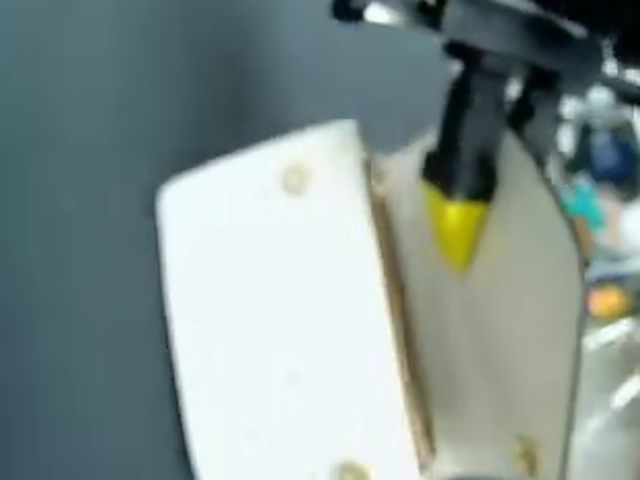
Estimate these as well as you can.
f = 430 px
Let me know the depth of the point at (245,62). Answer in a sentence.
Relative to the camera, the point at (245,62) sits at a depth of 14.2 inches.
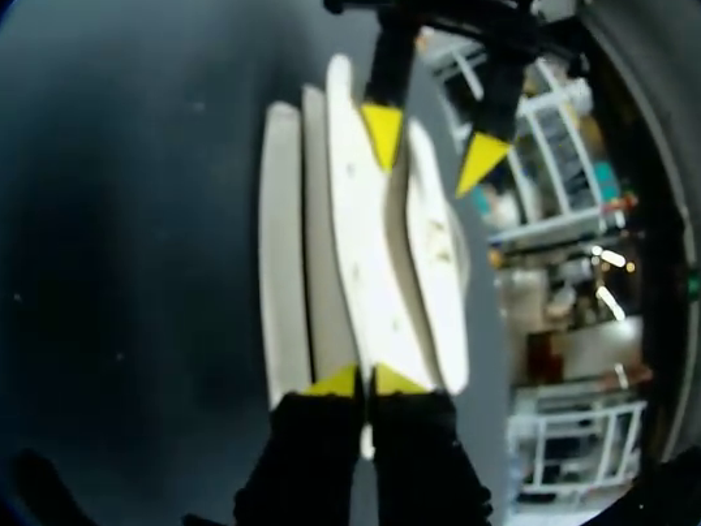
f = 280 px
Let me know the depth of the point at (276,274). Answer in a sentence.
Relative to the camera, the point at (276,274) sits at a depth of 5.5 inches.
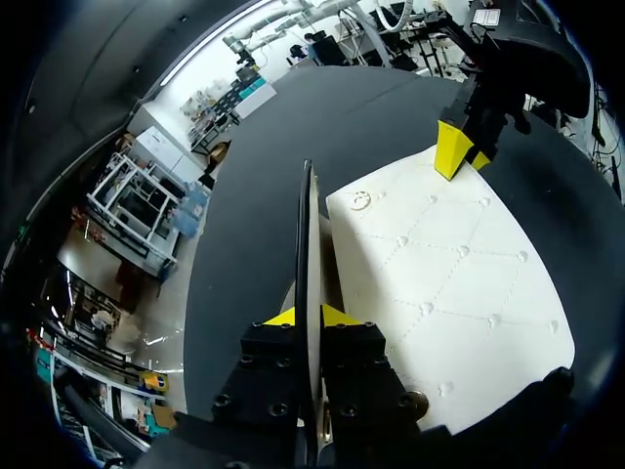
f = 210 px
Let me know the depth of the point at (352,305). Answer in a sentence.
Relative to the camera, the point at (352,305) sits at a depth of 5.3 inches.
